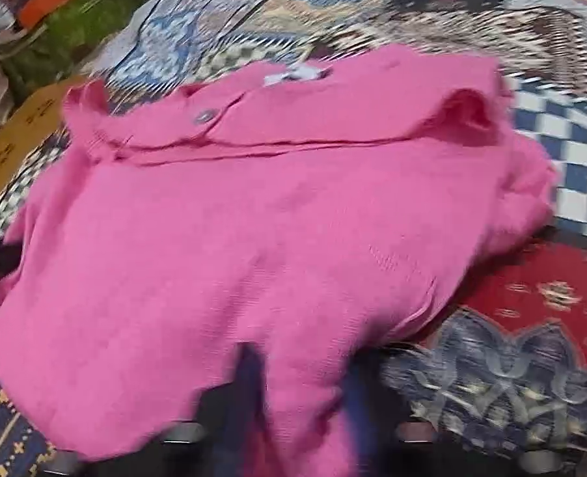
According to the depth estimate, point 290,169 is 17 cm from the camera.
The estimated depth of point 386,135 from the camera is 16 cm.
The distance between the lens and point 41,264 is 19 cm.
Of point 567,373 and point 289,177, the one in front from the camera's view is point 567,373.
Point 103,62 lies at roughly 57 cm from the camera.
